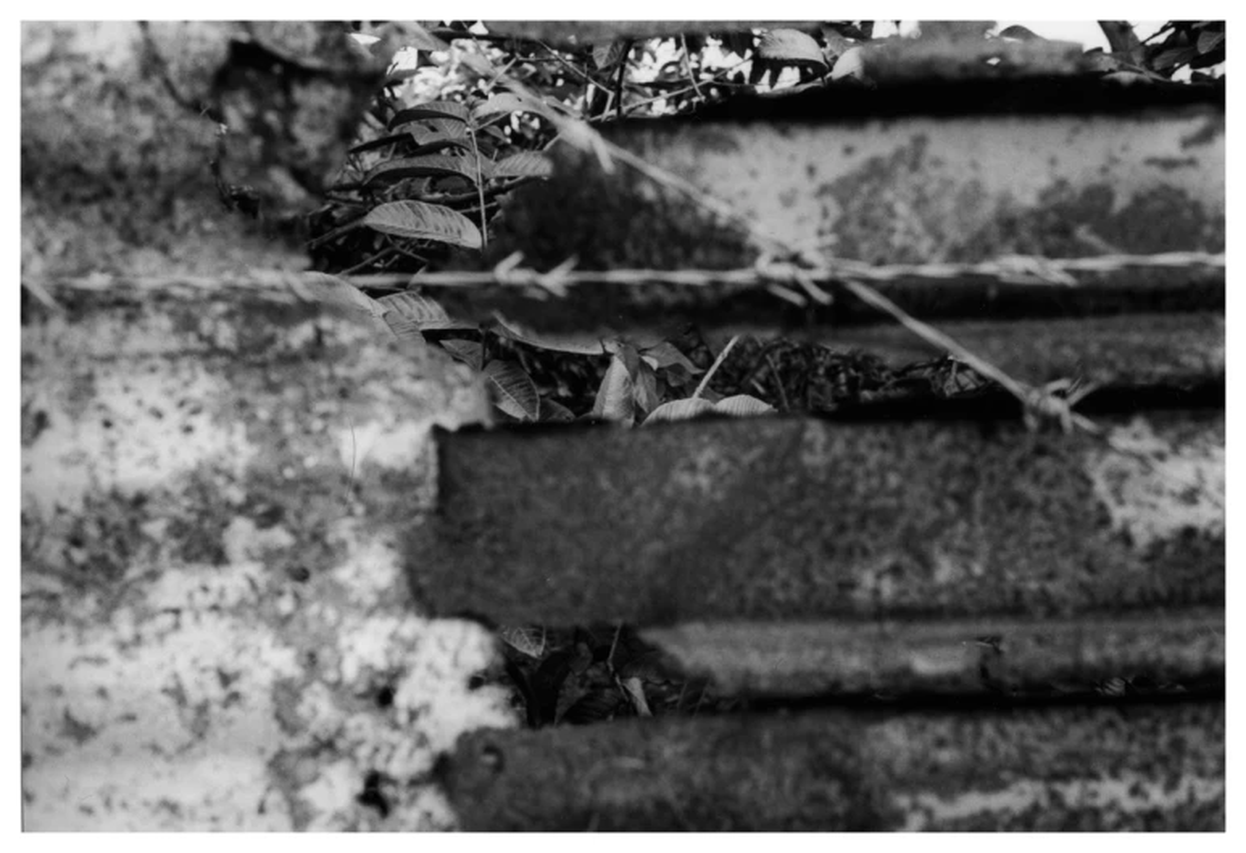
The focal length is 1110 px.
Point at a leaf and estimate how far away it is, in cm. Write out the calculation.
Position in the image: (427, 168)
Endpoints: (363, 178), (492, 165)
Size in the image = √((492 − 363)² + (178 − 165)²) = 130 px
Physical size ≈ 6.2 cm
Distance from the camera = focal length × physical size / size in the image = 1110 × 6.2 / 130 = 52.9 cm
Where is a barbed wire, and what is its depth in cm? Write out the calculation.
Position in the image: (684, 276)
Endpoints: (23, 284), (1224, 268)
Size in the image = √((1224 − 23)² + (284 − 268)²) = 1201 px
Physical size ≈ 43.7 cm
Distance from the camera = focal length × physical size / size in the image = 1110 × 43.7 / 1201 = 40.4 cm
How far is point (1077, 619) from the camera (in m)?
0.415
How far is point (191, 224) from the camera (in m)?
0.408
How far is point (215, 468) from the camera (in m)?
0.409
